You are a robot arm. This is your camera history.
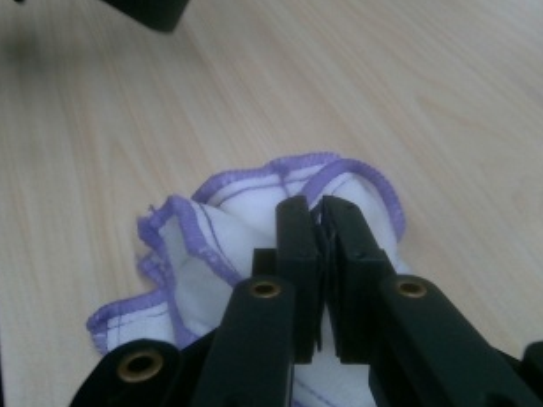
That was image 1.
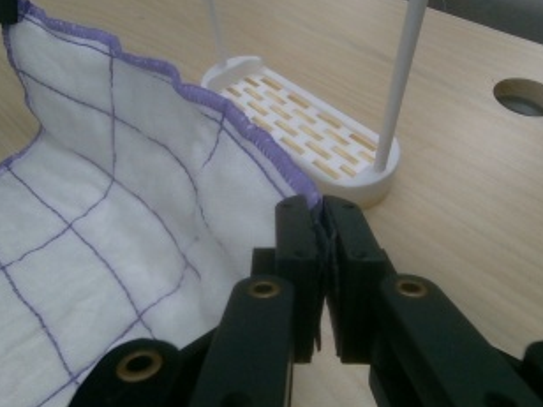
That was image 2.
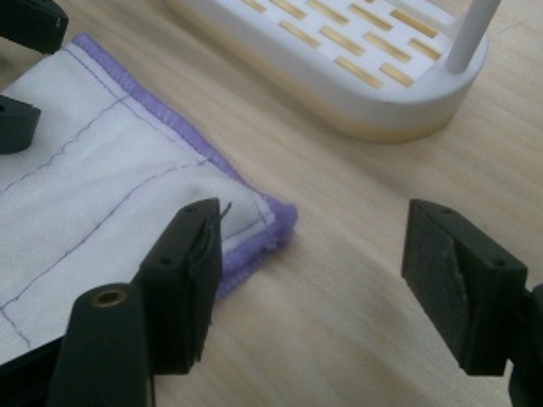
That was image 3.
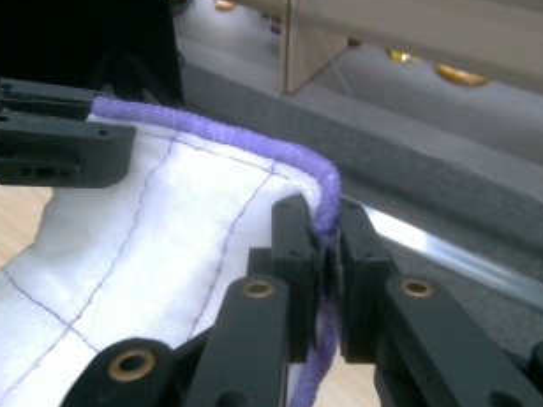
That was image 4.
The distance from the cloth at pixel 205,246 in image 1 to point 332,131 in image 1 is 116 millimeters.
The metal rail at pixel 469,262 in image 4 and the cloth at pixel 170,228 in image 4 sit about 1214 millimeters from each other.
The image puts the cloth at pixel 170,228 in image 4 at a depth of 108 millimeters.
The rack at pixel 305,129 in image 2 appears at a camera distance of 272 millimeters.
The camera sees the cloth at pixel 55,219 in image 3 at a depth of 136 millimeters.
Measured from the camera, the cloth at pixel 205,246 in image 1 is 133 millimeters away.
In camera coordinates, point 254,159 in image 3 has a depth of 151 millimeters.
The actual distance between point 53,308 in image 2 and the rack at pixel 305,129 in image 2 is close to 192 millimeters.
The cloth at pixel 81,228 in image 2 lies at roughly 245 millimeters from the camera.
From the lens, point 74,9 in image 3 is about 195 millimeters away.
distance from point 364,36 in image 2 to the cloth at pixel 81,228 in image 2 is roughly 301 millimeters
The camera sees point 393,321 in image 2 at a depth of 63 millimeters.
